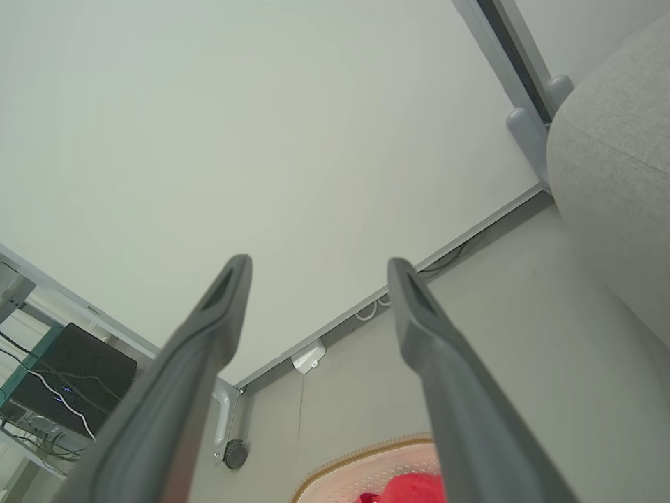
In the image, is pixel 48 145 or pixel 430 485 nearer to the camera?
pixel 430 485

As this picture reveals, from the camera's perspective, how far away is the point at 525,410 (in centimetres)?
50.8

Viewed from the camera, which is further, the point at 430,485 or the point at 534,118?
the point at 534,118

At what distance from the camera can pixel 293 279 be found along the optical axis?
2.545 ft

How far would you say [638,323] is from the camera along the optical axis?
48.5cm

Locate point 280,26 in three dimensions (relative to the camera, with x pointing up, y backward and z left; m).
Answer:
(0.349, -0.519, 0.085)

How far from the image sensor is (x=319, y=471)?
483mm

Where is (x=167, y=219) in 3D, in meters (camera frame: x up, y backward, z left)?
(0.064, -0.678, 0.339)

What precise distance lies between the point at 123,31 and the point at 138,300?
1.814 ft

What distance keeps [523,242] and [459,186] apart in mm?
190

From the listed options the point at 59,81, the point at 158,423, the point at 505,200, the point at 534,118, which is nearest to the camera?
the point at 158,423

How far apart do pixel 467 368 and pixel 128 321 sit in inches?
36.57

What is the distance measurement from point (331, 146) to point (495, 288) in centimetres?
42.9

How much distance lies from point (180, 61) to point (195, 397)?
24.24 inches

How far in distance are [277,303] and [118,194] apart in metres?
0.40

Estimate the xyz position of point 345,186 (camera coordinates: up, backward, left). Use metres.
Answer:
(0.126, -0.665, -0.020)

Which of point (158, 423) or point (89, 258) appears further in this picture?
point (89, 258)

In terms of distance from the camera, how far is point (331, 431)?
725 mm

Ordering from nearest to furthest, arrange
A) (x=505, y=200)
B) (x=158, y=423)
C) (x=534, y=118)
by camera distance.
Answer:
1. (x=158, y=423)
2. (x=534, y=118)
3. (x=505, y=200)

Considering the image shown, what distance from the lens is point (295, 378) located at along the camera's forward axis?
0.93 m

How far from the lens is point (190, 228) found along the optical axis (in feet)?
2.27

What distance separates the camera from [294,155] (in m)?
0.63

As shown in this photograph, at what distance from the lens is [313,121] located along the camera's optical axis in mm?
597
